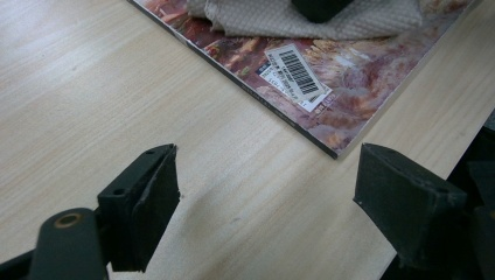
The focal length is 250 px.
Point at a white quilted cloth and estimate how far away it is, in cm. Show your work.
Location: (371, 19)
Edges: (209, 19), (422, 19)
Size in the image = 422 - 209 = 213 px
True size ≈ 13.0 cm
Distance = focal length · true size / size in the image = 250 · 13.0 / 213 = 15.3 cm
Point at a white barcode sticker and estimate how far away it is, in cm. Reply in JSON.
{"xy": [301, 84], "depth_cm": 14.0}
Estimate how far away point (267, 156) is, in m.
0.127
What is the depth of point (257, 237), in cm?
11.0
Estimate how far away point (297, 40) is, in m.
0.154
